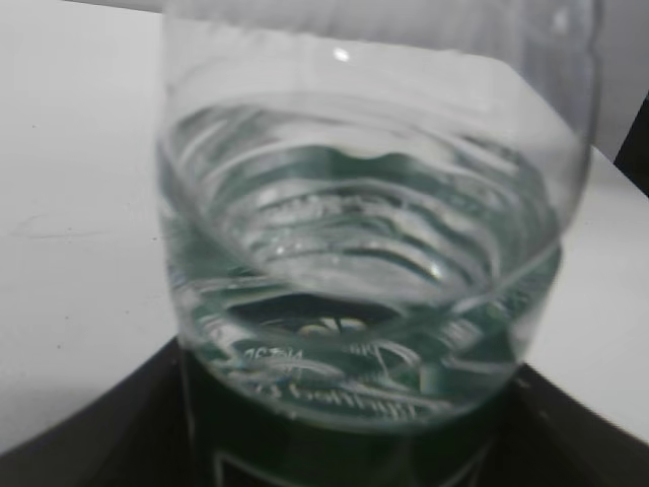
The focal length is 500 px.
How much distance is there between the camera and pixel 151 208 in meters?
0.211

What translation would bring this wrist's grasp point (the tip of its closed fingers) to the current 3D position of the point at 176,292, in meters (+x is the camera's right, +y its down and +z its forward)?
(-0.053, -0.009, 0.052)

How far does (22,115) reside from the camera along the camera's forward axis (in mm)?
267

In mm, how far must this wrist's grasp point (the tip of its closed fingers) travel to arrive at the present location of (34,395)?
81

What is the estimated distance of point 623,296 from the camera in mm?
203

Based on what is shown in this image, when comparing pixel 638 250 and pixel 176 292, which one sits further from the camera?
pixel 638 250

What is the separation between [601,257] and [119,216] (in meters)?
0.209

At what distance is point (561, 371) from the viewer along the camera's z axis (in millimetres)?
165

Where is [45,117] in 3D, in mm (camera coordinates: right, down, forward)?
(-149, -58, 268)

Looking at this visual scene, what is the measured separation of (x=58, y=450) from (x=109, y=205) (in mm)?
155

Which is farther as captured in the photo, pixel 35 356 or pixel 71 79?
pixel 71 79

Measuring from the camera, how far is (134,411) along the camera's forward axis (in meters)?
0.080

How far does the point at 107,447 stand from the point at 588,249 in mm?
221

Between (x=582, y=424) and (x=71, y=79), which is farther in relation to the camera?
(x=71, y=79)

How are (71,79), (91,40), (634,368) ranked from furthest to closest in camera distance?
1. (91,40)
2. (71,79)
3. (634,368)

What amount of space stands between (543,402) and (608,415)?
8.9 cm

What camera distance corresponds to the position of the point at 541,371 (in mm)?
164

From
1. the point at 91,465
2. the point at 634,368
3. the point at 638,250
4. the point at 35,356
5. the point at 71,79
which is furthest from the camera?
the point at 71,79

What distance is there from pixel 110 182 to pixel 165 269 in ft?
0.220

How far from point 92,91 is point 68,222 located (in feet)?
0.461

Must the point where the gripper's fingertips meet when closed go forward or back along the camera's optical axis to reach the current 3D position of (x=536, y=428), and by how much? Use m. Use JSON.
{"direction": "back", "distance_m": 0.043}

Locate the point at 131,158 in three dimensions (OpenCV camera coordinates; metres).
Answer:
(-0.094, -0.033, 0.244)

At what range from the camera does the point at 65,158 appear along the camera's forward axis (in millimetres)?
235

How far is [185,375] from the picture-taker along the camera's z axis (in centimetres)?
9.5

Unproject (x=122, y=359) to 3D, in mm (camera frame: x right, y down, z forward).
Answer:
(-59, 38, 146)

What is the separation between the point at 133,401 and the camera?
8.3cm

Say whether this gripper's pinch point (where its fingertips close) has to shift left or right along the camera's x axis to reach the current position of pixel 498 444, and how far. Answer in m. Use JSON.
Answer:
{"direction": "right", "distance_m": 0.030}
